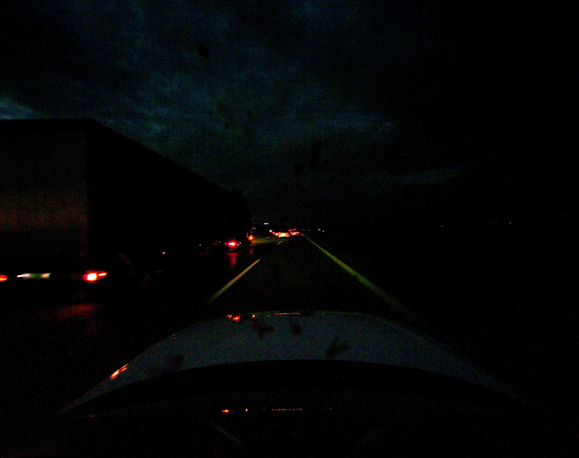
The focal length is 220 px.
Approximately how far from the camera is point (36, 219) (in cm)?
364

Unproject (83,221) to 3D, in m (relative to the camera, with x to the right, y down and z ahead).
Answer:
(-4.34, -0.13, 4.47)

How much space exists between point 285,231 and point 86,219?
101 feet

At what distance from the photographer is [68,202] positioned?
417cm

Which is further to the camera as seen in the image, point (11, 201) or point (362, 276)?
point (362, 276)

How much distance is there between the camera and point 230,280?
6456 mm

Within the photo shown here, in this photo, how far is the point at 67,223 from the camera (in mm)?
4130

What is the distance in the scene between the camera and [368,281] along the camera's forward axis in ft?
20.1

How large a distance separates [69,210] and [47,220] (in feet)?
1.41

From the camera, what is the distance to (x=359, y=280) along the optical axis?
6.23 metres

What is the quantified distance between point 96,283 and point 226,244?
9205 millimetres

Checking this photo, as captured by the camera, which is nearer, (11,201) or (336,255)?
(11,201)

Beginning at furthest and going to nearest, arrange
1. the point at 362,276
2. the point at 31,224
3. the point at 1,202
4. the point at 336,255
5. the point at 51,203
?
the point at 336,255 > the point at 362,276 > the point at 51,203 > the point at 31,224 > the point at 1,202

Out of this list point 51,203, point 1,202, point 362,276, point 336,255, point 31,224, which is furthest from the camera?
point 336,255

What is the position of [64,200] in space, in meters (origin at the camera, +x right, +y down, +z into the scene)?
(-4.34, -0.50, 4.10)

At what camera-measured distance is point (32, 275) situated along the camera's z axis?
3.54 meters

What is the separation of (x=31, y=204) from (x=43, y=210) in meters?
0.18

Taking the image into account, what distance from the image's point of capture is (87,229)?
14.9ft

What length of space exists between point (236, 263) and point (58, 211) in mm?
6325

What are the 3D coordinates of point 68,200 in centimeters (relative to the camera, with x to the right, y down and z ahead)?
(-433, -53, 417)

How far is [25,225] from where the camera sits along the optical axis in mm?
3501

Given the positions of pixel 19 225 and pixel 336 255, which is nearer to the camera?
pixel 19 225

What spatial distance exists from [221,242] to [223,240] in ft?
1.01
